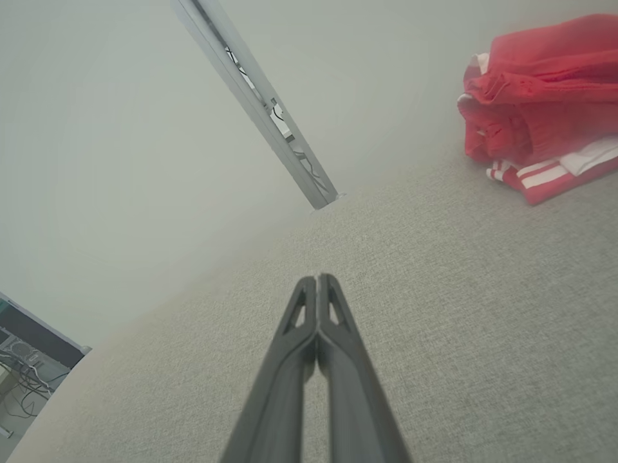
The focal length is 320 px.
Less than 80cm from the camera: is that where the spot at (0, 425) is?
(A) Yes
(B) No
B
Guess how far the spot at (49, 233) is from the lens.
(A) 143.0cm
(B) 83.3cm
B
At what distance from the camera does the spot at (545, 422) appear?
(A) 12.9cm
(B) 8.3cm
A
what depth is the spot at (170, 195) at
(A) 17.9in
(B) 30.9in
B
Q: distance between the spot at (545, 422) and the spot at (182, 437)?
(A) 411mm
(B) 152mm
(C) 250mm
C
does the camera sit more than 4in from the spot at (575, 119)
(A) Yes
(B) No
A
